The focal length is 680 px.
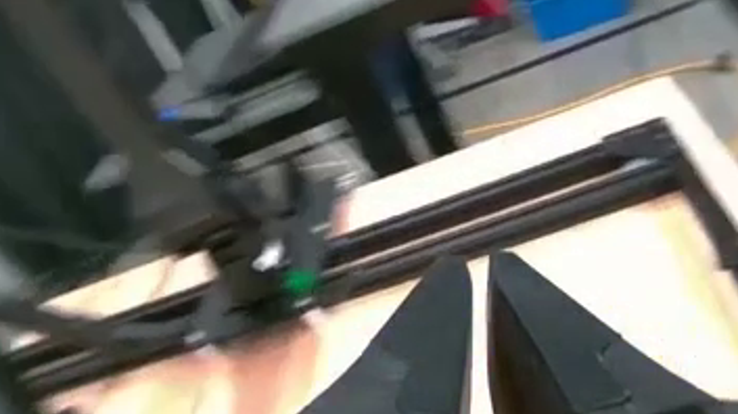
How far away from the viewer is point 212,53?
125.9cm

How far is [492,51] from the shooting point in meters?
3.111

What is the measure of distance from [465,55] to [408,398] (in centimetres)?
327.9

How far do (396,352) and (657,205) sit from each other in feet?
1.590

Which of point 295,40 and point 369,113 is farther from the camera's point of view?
point 369,113

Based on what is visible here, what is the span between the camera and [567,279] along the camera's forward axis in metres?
0.488

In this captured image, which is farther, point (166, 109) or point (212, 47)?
point (212, 47)

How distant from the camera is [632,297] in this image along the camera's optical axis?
17.57 inches

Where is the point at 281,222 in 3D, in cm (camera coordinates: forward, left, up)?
(61.9, 7.8, -1.3)

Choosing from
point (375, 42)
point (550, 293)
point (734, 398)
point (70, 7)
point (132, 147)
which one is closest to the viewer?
point (550, 293)

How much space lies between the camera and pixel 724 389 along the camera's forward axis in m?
0.365

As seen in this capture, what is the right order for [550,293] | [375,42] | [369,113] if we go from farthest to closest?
[369,113] > [375,42] > [550,293]

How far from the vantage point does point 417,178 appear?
2.302ft

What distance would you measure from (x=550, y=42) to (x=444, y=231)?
2.581m

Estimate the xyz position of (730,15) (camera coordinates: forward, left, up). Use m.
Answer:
(2.482, -1.396, 0.736)

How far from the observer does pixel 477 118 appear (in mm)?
2664

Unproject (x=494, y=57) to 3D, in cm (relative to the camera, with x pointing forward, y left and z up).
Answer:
(305.6, -58.1, 68.9)

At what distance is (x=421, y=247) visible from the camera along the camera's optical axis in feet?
1.890

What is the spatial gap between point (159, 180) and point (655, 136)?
0.395 meters

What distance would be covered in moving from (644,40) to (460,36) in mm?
1014

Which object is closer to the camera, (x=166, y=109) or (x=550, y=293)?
(x=550, y=293)

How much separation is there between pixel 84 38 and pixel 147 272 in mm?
393

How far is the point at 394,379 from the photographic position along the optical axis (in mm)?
65
